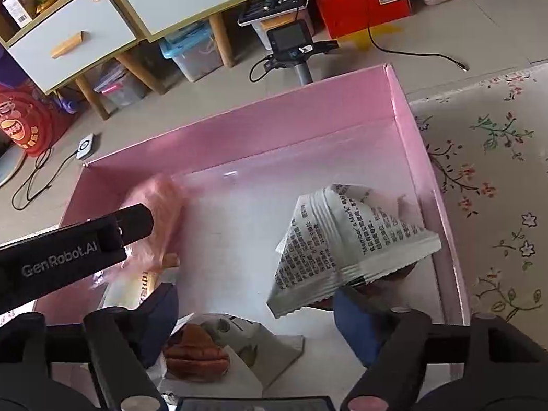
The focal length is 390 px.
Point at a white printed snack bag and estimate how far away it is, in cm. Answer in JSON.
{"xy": [340, 239], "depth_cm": 15.8}
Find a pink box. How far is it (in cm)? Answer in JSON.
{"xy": [244, 163], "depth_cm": 28.1}
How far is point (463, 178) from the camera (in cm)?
20.5
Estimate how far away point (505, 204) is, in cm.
18.3
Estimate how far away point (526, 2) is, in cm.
71.6
